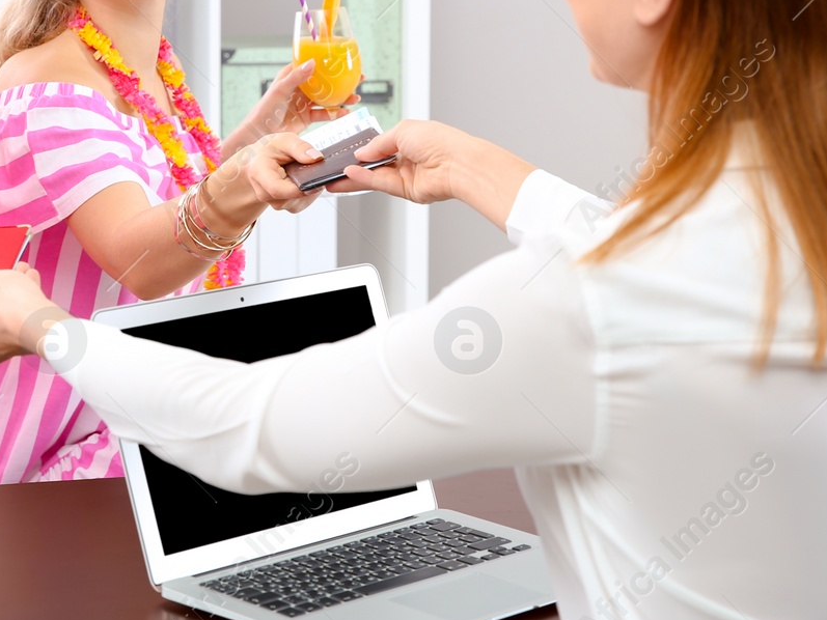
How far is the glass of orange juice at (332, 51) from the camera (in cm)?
191.9
